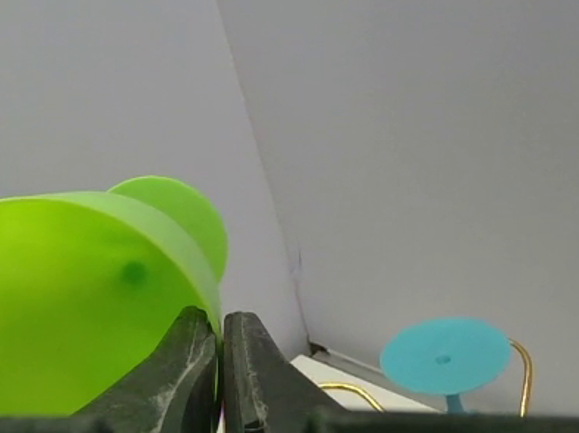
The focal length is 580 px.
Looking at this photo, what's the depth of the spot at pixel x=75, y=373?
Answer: ~5.6 inches.
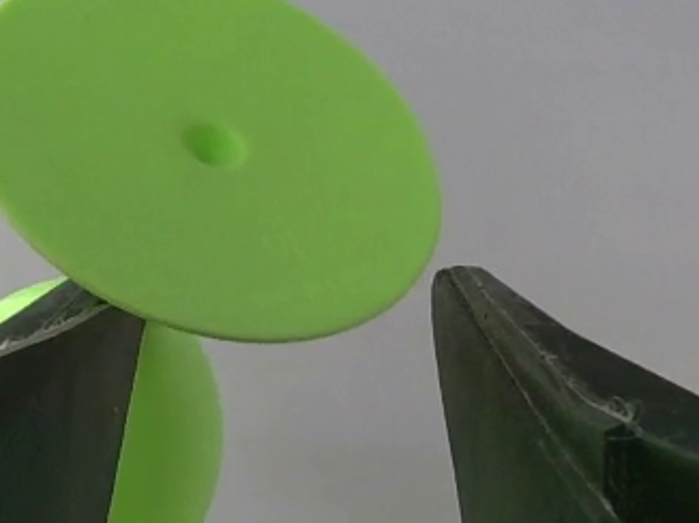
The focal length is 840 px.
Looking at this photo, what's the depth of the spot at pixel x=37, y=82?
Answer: ~4.0 inches.
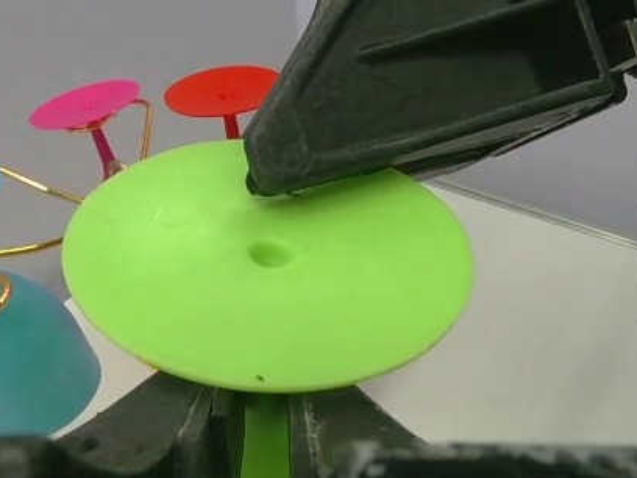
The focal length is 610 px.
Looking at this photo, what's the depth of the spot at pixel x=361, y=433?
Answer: ~3.1 inches.
